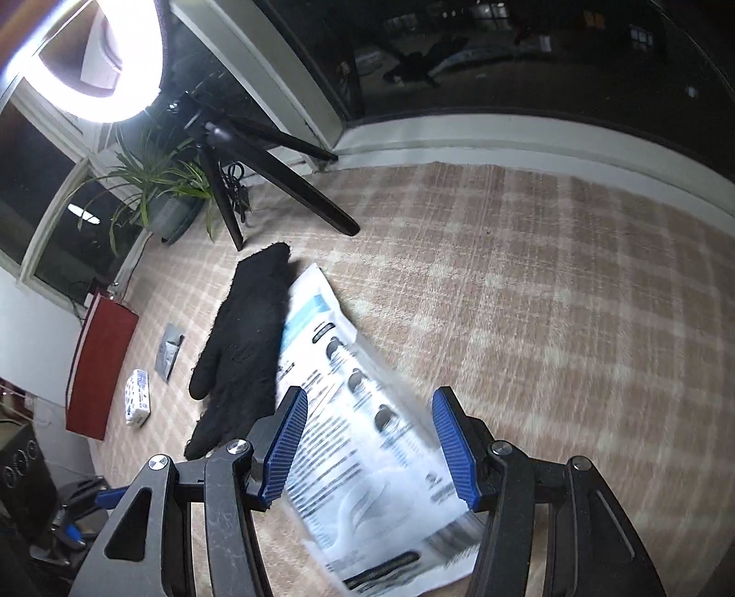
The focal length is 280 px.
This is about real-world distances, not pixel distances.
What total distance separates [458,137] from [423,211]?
0.10 metres

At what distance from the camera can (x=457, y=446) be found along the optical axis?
0.268 ft

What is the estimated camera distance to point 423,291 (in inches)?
7.30

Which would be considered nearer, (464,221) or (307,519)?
(307,519)

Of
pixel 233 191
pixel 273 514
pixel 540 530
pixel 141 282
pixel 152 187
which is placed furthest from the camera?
pixel 141 282

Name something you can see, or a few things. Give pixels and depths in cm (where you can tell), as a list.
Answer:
- ring light [115,60]
- potted plant [161,193]
- packet [367,441]: 13.4 cm
- red box [98,367]
- black tripod [279,174]: 20.2 cm

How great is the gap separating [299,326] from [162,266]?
488mm

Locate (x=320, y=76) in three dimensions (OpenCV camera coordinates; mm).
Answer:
(-55, -280, 236)

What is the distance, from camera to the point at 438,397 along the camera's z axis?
110 millimetres

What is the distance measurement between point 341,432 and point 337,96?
352 mm

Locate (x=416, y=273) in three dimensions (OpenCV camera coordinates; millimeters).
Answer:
(34, -31, 193)

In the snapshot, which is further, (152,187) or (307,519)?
(152,187)

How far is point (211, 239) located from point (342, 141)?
0.24m

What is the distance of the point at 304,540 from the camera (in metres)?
0.13

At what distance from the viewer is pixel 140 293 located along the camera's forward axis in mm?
492

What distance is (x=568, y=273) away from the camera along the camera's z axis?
14.4 cm

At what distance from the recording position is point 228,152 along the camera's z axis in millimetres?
182

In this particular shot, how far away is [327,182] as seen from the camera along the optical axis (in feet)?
0.97
